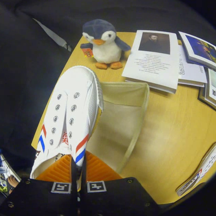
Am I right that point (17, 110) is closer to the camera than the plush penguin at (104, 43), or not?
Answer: no
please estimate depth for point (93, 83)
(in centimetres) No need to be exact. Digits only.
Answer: 14
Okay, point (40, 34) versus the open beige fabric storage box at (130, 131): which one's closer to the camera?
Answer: open beige fabric storage box at (130, 131)
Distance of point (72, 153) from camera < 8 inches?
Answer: yes
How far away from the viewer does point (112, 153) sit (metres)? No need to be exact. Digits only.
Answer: 0.35
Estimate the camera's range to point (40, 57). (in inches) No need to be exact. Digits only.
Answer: 29
